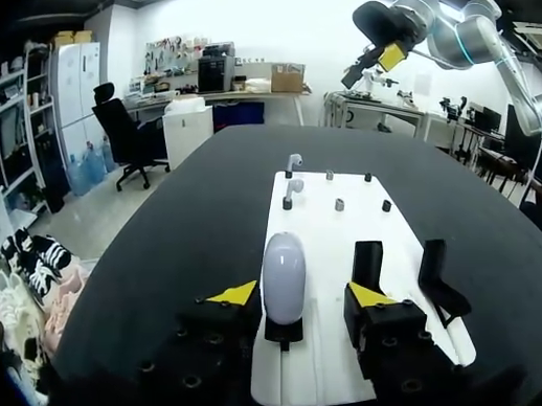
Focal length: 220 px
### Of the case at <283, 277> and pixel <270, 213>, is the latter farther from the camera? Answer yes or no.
Yes.

